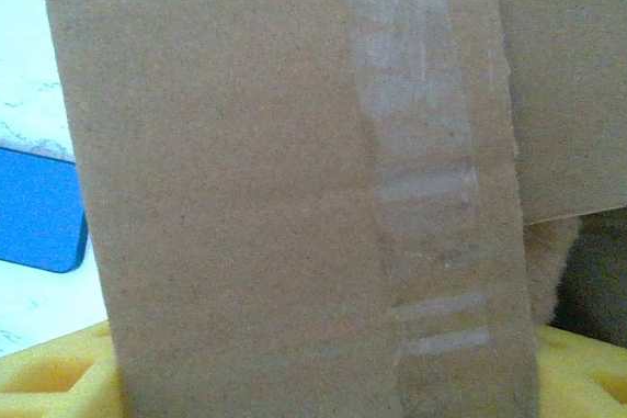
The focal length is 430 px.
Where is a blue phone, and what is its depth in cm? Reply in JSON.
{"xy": [37, 228], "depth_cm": 27.1}
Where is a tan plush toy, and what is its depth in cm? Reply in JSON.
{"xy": [549, 240], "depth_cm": 8.1}
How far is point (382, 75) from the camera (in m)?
0.06
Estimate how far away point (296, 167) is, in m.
0.06
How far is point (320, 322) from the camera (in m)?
0.06
